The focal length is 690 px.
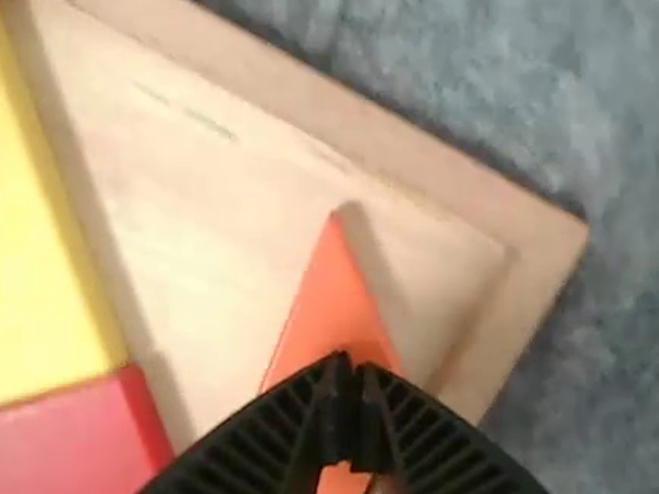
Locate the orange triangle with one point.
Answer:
[337, 302]

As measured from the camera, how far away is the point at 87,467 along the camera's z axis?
12.8cm

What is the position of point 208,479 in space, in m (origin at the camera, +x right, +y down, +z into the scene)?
(-0.016, 0.032, 0.096)

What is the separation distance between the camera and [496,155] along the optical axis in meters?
0.12

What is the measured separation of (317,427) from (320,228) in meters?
0.03

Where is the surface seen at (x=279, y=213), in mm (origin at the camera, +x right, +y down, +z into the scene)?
(-9, -6, 122)

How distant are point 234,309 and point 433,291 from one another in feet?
0.12

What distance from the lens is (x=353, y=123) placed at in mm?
115

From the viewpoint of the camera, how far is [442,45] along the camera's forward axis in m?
0.12

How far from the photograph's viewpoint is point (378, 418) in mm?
110

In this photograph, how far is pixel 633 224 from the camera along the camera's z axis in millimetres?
119

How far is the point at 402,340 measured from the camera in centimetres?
12.4

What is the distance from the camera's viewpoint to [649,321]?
0.12m

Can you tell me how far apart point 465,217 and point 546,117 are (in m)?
0.02
